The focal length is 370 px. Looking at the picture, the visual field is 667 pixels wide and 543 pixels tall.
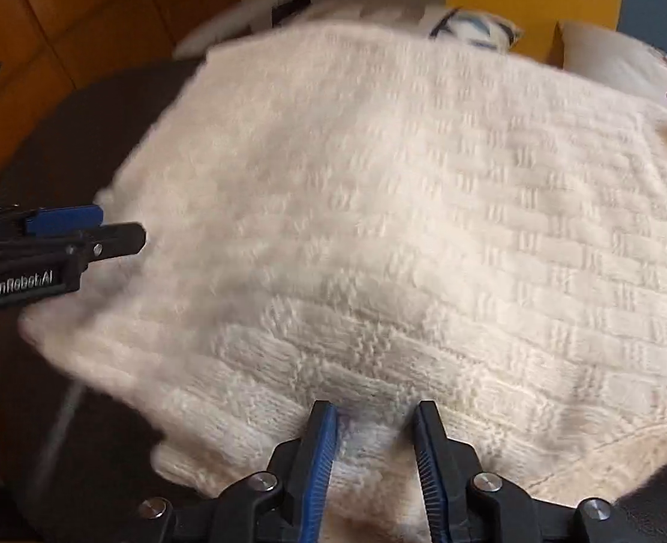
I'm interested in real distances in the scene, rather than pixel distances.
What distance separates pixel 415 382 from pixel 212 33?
0.776 meters

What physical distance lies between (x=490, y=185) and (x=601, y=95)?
0.523ft

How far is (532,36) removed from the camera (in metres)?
0.574

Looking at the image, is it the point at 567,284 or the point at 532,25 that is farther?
the point at 532,25

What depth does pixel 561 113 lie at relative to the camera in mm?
195

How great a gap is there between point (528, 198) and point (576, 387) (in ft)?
0.314

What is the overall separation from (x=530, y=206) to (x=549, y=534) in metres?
0.148

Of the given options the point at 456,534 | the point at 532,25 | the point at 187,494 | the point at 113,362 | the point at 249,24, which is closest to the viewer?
the point at 456,534

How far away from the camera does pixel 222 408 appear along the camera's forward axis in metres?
0.121

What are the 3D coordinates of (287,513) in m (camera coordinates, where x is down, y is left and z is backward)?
(0.049, 0.011, -0.064)

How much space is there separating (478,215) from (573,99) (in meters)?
0.148

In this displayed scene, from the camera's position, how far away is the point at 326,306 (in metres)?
0.123

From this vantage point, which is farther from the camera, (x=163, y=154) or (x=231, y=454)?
(x=163, y=154)

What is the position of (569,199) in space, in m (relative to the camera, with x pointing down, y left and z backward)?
(-0.040, -0.117, -0.157)

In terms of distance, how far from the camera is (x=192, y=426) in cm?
12.0

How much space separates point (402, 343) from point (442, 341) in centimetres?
1.3

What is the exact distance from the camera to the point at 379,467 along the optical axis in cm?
10.4

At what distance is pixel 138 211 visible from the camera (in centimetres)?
21.4

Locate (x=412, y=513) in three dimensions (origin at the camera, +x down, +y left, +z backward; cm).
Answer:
(7.4, -2.3, -9.3)

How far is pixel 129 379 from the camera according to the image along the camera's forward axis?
5.73 inches

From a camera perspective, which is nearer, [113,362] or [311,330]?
[311,330]

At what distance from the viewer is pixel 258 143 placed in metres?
0.215

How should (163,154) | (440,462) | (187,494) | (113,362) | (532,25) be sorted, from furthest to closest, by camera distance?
(532,25) → (163,154) → (113,362) → (187,494) → (440,462)
